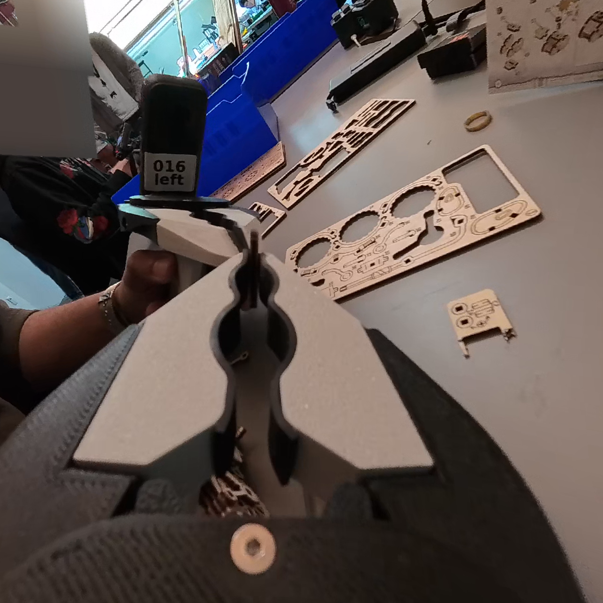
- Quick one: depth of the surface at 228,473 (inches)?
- 7.2 in
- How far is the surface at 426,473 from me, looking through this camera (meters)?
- 0.068 m
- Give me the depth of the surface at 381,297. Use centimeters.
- 23.7 cm
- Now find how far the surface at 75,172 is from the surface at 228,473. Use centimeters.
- 122.0 cm
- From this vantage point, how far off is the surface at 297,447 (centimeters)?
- 7.2 cm
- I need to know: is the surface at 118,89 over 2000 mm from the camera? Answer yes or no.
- no
